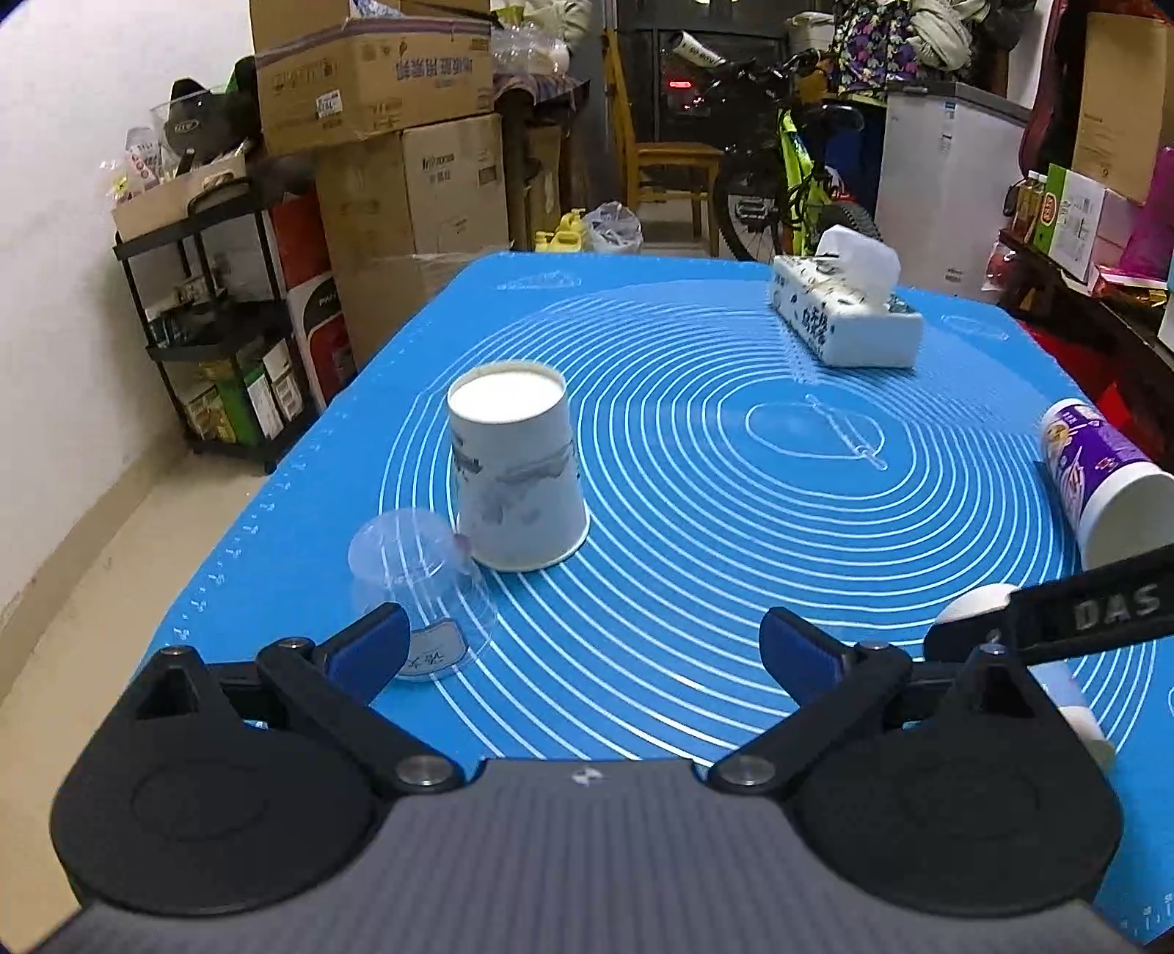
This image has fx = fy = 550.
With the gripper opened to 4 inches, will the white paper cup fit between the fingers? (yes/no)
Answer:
yes
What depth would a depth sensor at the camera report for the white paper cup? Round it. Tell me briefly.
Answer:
Estimated at 9 inches.
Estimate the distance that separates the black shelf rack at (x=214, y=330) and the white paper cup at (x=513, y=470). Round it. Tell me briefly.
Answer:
My estimate is 40 inches.
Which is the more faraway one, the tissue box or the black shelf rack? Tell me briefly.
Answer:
the black shelf rack
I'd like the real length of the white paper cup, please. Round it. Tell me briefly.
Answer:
Around 4 inches, longest side.
